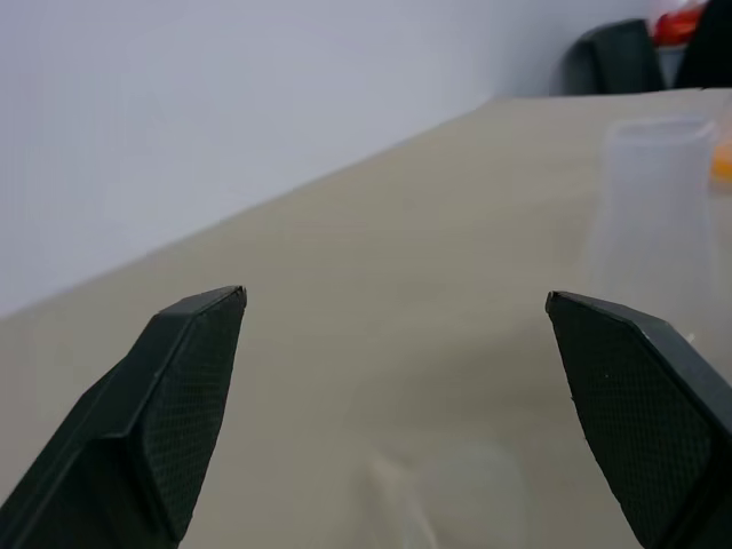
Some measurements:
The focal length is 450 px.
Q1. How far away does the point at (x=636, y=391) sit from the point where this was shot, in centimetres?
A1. Roughly 7.0 centimeters

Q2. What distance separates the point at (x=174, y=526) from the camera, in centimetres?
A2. Roughly 6.5 centimeters

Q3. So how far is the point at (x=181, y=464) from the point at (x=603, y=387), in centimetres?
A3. Roughly 7.1 centimeters

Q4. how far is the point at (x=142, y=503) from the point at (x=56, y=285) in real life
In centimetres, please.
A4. Roughly 52.5 centimeters

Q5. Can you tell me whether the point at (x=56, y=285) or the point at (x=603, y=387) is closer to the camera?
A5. The point at (x=603, y=387)

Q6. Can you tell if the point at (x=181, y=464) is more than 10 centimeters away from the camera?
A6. Nope

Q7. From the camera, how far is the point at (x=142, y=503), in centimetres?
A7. Roughly 6.1 centimeters

